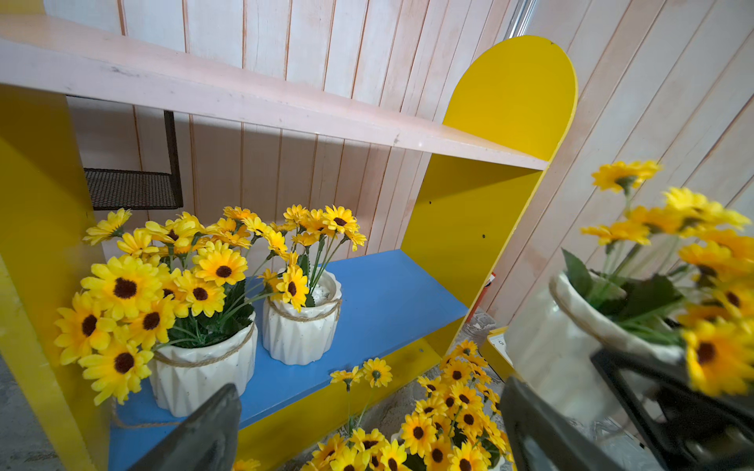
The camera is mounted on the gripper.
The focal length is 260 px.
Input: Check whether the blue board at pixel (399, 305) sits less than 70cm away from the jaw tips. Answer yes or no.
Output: yes
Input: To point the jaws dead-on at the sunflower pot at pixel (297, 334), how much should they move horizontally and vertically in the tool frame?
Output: 7.9cm left, 12.5cm down
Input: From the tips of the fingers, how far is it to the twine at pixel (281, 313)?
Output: approximately 20.9cm
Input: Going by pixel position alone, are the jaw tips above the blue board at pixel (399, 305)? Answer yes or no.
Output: no
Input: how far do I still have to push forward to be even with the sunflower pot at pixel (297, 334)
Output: approximately 15.0cm
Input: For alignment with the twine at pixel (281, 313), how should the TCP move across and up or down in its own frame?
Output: 9.4cm left, 10.2cm down
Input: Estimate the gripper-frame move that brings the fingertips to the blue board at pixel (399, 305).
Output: 4.8cm right, 20.2cm down, 28.8cm forward
